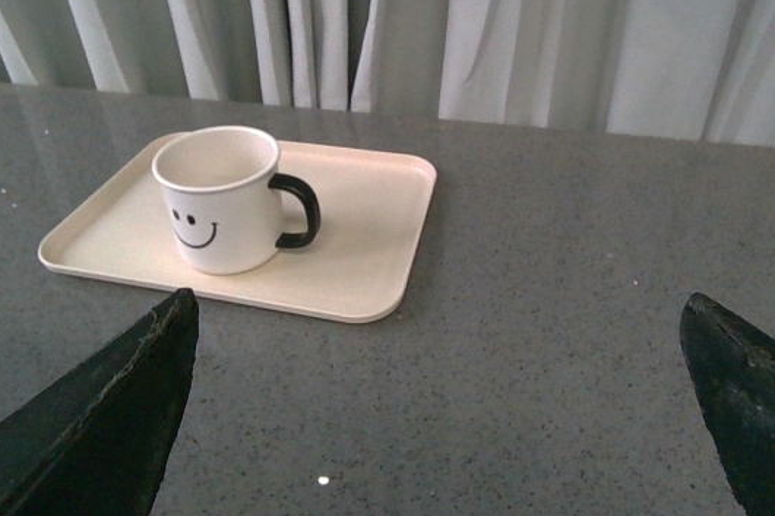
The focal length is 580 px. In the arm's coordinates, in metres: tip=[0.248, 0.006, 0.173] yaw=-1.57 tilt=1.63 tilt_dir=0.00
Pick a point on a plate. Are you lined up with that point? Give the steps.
Plate: at (361, 246)
Where the gripper would land if lowered vertically: below the picture
Gap right in the picture ≈ -0.036 m
Gap up in the picture ≈ 0.324 m
Picture right, in the arm's axes = (cos(yaw), sin(yaw)) = (cos(-1.57), sin(-1.57)) = (0.001, -1.000)
Picture up, in the arm's axes = (-sin(yaw), cos(yaw)) = (1.000, 0.001)
Move = gap right × picture right + gap up × picture up = -0.036 × (0.001, -1.000) + 0.324 × (1.000, 0.001) = (0.324, 0.036) m
Goal = tip + move = (0.248, 0.006) + (0.324, 0.036) = (0.572, 0.042) m
Distance to move = √(0.324² + 0.036²) = 0.326 m
Lined up (within 0.02 m)? 0.326 ≥ 0.02, so no
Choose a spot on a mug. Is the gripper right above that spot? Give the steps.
Mug: at (218, 200)
Where the gripper would land if lowered vertically: below the picture
Gap right in the picture ≈ -0.130 m
Gap up in the picture ≈ 0.271 m
Picture right, in the arm's axes = (cos(yaw), sin(yaw)) = (cos(-1.57), sin(-1.57)) = (0.001, -1.000)
Picture up, in the arm's axes = (-sin(yaw), cos(yaw)) = (1.000, 0.001)
Move = gap right × picture right + gap up × picture up = -0.130 × (0.001, -1.000) + 0.271 × (1.000, 0.001) = (0.271, 0.130) m
Goal = tip + move = (0.248, 0.006) + (0.271, 0.130) = (0.519, 0.136) m
Distance to move = √(0.271² + 0.130²) = 0.301 m
Lined up (within 0.02 m)? 0.301 ≥ 0.02, so no
